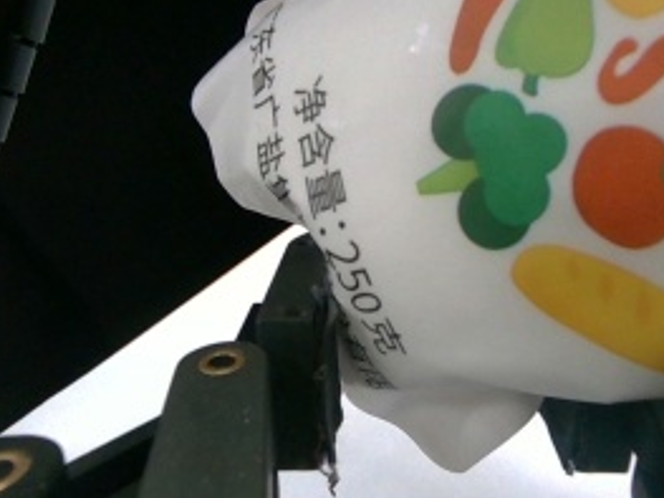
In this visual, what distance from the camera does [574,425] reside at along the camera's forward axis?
2.83 inches

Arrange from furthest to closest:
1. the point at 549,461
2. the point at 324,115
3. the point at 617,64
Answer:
1. the point at 549,461
2. the point at 324,115
3. the point at 617,64

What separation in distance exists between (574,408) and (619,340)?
1.8cm

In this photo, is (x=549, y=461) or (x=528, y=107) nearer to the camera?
(x=528, y=107)

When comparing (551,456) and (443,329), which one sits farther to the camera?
(551,456)

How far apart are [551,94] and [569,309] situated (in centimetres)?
2.3

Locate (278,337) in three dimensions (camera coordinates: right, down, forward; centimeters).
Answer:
(-0.7, 1.2, 7.7)

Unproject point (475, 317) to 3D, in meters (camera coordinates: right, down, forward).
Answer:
(0.017, 0.008, 0.065)

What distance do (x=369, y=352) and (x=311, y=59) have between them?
41 mm

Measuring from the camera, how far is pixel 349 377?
8.8 centimetres

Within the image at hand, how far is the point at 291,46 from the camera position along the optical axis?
0.07 metres

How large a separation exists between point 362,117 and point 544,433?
16.6 cm

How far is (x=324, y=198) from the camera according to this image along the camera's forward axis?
7.2 cm

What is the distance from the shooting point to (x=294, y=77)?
0.244 feet

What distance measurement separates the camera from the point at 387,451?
0.716ft

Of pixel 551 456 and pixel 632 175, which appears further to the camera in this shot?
pixel 551 456

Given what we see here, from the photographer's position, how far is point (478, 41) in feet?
0.18

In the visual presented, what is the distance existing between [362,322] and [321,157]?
0.02m

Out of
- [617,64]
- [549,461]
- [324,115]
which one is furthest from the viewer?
[549,461]

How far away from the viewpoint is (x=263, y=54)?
0.263ft

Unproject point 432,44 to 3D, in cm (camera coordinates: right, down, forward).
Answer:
(1.1, -2.2, 5.9)

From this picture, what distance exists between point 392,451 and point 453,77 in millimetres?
187

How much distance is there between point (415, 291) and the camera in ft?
0.22
